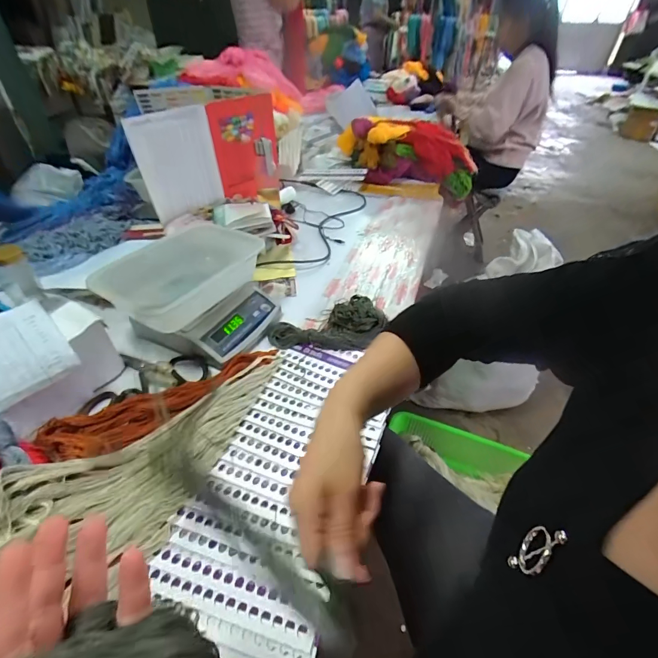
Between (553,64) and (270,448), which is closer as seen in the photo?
(270,448)

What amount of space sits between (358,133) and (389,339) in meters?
1.45

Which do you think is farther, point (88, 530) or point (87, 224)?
point (87, 224)

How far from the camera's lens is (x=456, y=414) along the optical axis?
1375 mm

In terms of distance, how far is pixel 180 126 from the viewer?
880 millimetres

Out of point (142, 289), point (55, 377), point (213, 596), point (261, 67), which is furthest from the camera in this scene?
point (261, 67)

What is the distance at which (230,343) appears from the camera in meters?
0.66

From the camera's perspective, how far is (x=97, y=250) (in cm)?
97.5

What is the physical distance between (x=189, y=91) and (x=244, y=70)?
635 mm

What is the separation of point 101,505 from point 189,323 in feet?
1.03

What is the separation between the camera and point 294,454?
0.52m

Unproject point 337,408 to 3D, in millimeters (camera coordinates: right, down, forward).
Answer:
(8, 70, 319)

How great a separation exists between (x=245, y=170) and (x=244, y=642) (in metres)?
1.16

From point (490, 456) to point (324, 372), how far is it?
93.1 cm

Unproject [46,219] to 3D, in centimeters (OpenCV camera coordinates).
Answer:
(-78.5, -30.5, 101.0)

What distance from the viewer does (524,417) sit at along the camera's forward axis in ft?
4.31

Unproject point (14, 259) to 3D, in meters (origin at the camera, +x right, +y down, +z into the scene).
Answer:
(-0.612, -0.134, 0.707)

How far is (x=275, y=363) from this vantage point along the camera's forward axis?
0.65 m

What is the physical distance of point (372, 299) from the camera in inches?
32.15

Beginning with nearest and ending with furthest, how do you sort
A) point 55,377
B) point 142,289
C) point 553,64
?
point 55,377 < point 142,289 < point 553,64

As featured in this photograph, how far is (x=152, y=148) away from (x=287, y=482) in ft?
2.90

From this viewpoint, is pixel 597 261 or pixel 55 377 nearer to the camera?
pixel 597 261

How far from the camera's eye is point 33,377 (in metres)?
0.52
